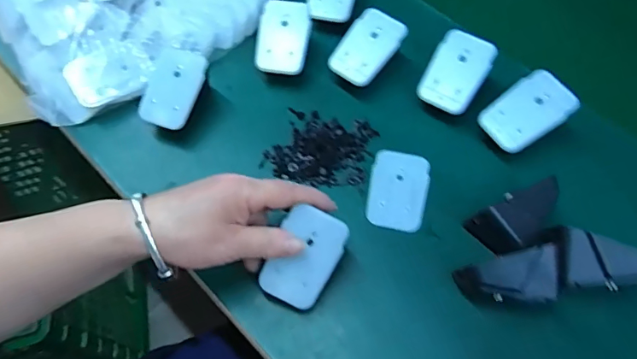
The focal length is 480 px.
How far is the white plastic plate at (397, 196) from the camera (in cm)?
39.8
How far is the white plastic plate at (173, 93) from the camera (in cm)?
41.8
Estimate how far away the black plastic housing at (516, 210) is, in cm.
36.2
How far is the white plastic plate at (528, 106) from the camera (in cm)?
39.5
